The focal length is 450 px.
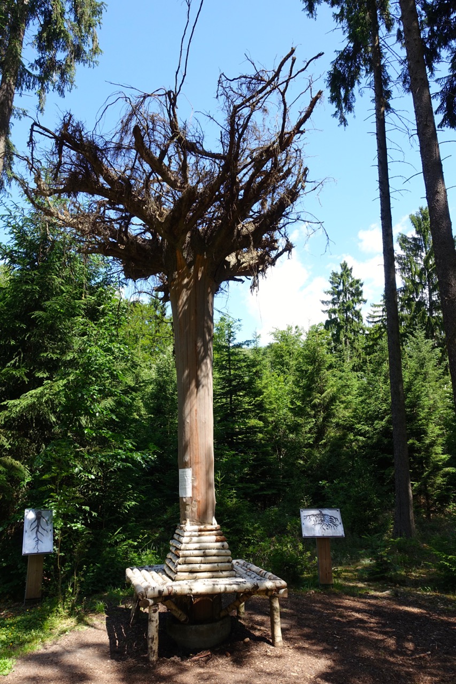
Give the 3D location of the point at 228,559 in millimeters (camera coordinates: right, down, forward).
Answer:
(6, 2244, 4645)

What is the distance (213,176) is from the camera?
500cm

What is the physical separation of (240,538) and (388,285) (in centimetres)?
659

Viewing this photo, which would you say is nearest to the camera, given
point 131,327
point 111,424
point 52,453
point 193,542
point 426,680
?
point 426,680

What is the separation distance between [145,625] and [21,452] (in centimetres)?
438

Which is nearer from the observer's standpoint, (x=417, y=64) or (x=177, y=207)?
(x=177, y=207)

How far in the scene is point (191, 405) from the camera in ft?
16.8

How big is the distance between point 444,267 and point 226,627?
5.13 metres

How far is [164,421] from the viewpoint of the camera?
46.3 feet

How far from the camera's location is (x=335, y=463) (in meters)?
13.8

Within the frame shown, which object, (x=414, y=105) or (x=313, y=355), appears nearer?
(x=414, y=105)

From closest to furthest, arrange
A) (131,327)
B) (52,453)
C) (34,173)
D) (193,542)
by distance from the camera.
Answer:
(193,542) → (34,173) → (52,453) → (131,327)

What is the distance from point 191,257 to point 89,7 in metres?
8.51

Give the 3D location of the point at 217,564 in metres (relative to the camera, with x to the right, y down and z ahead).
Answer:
(-0.10, 2.25, 4.55)

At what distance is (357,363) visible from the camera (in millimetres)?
23703

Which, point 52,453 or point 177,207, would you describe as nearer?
point 177,207

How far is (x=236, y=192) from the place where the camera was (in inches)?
199

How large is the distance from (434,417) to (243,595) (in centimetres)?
1021

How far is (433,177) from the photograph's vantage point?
254 inches

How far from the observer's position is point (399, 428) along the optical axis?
9.92 m

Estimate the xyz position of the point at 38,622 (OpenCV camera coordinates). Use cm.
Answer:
(-238, 353, 566)

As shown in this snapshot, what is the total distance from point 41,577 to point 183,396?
13.4 feet

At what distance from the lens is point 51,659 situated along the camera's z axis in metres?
4.43
